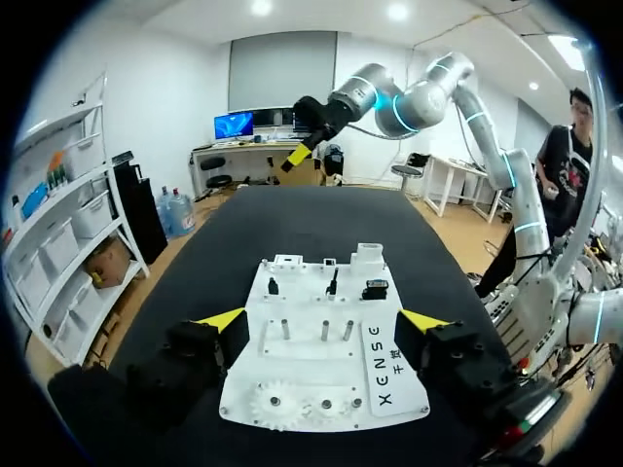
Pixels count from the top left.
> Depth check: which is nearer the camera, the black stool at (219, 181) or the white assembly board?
white assembly board
